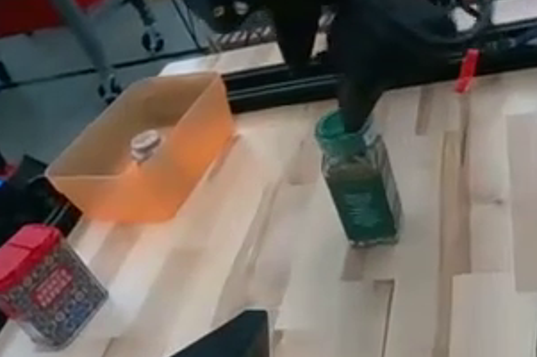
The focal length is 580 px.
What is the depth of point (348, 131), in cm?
39.9
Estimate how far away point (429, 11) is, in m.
0.30
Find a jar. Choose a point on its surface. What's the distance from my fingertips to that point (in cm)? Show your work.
Where the fingertips would meet: at (406, 333), depth ≈ 11.0 cm
Jar: at (361, 182), depth ≈ 42.9 cm
Ahead = object depth - fingertip depth = 42.9 - 11.0 = 31.9 cm
Right of the fingertips ≈ -0.4 cm
Down from the fingertips ≈ -5.6 cm
Straight-line distance = √(ahead² + right² + down²) = √(31.9² + (-0.4)² + (-5.6)²) = 32.4 cm
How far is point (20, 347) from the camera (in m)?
0.50
